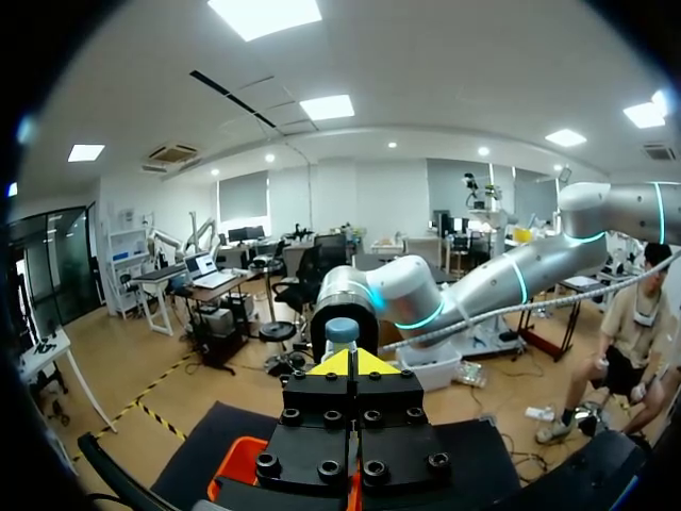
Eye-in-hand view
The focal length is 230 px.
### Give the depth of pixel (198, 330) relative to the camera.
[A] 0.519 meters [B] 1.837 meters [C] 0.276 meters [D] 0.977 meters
B

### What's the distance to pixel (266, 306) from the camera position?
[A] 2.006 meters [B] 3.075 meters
B

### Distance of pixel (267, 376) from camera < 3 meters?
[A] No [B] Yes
B

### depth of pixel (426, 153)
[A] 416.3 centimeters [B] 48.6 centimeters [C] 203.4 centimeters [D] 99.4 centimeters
A

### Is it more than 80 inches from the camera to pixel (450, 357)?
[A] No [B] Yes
A

